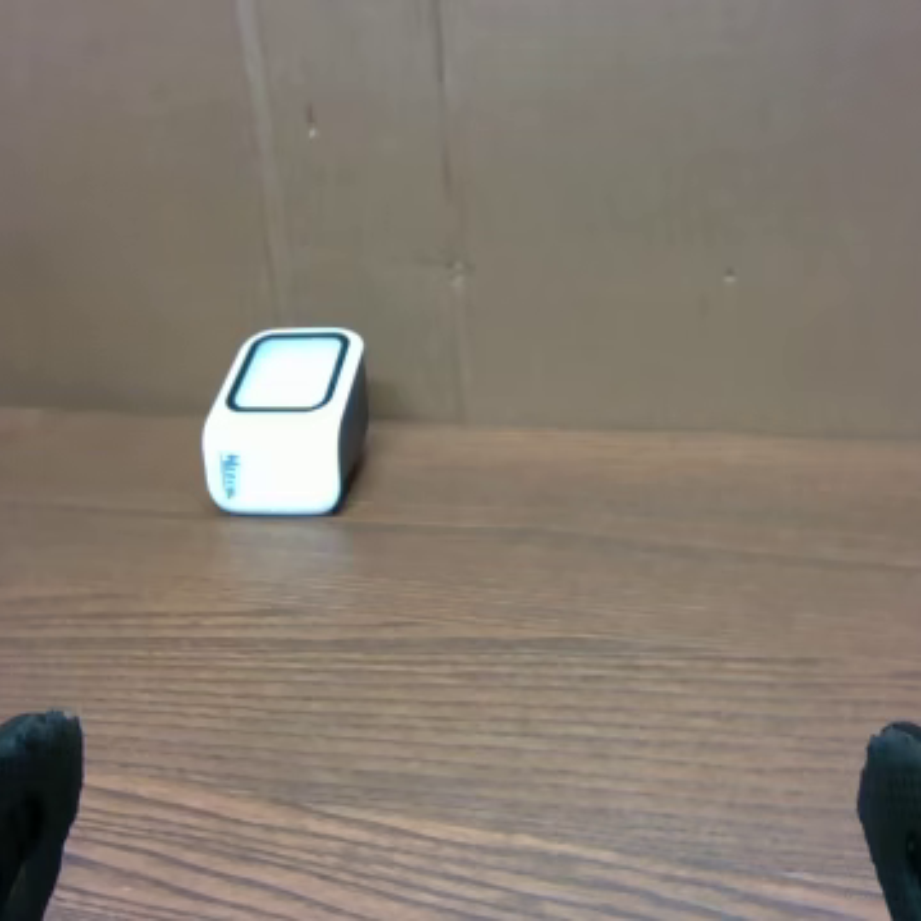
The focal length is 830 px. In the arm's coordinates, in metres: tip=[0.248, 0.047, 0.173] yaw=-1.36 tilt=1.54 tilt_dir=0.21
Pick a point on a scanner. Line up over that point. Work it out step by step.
Scanner: at (287, 423)
Spot straight below the gripper: below the picture
Gap right in the picture ≈ -0.121 m
Gap up in the picture ≈ 0.405 m
Picture right, in the arm's axes = (cos(yaw), sin(yaw)) = (cos(-1.36), sin(-1.36)) = (0.209, -0.978)
Picture up, in the arm's axes = (-sin(yaw), cos(yaw)) = (0.978, 0.209)
Move = gap right × picture right + gap up × picture up = -0.121 × (0.209, -0.978) + 0.405 × (0.978, 0.209) = (0.371, 0.203) m
Goal = tip + move = (0.248, 0.047) + (0.371, 0.203) = (0.619, 0.250) m
Length of the move = √(0.371² + 0.203²) = 0.423 m
Already lined up (within 0.02 m)? 0.423 ≥ 0.02, so no
